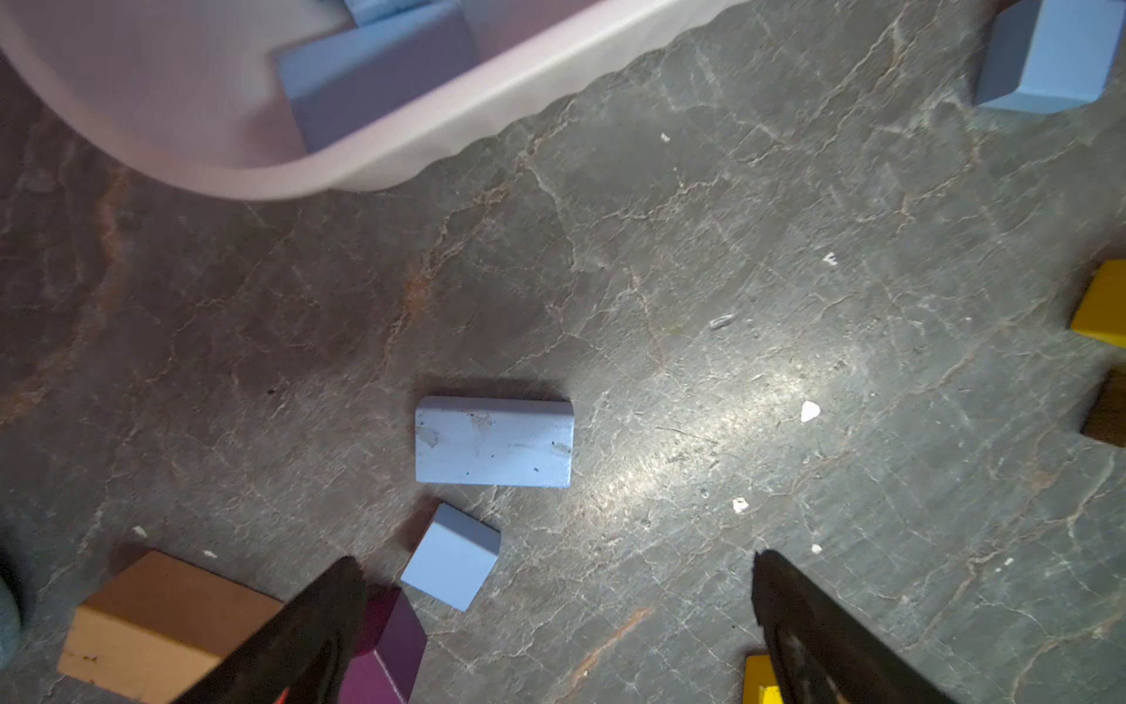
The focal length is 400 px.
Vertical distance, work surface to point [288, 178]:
65 mm
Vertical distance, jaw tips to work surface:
74 mm
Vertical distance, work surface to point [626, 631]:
0 mm
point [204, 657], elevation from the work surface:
30 mm
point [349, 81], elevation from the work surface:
18 mm
